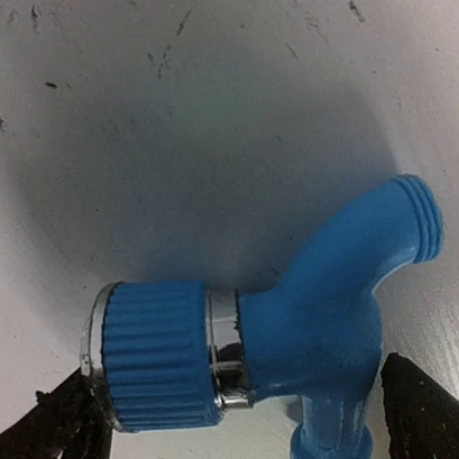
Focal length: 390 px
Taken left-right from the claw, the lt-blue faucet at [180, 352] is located 1.6 cm left.
